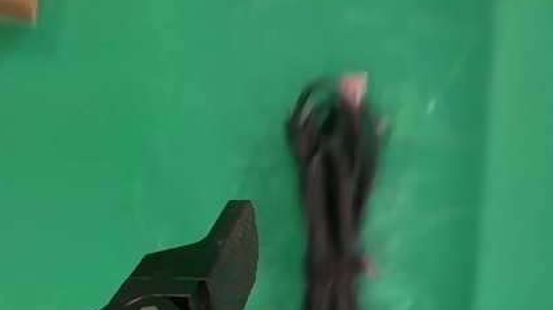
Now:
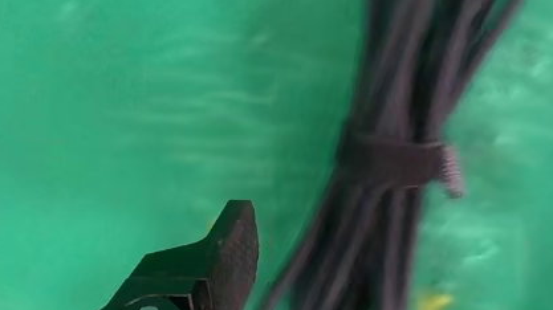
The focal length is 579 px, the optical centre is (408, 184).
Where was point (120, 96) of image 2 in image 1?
hidden
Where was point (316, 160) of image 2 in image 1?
[300, 277]
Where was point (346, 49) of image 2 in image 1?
[299, 216]
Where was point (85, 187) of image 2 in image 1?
out of view
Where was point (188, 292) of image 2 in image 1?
on the gripper
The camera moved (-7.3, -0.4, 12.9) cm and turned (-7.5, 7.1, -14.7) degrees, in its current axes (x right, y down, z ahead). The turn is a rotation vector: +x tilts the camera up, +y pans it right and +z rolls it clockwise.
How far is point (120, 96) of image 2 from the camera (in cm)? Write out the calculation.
In image 1: hidden, so can't triangulate
Depth: about 16.1 cm
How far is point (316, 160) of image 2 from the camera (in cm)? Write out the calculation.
In image 1: (300, 277)
Lens distortion: small
Corrected for the turn = (300, 277) rotated by (7.5, -7.1, 14.7) degrees = (215, 163)
Shift in x = 215 - 316 = -101 px
Pixels from centre = 215 - 408 = -193 px
Depth = (focal length * move right - pixels from centre * move ahead) / shift = (579 * (-7.3) - (-193) * 12.9) / (-101) = (-4226.7 - (-2489.7)) / (-101) = -1737 / (-101) = 17.2 cm
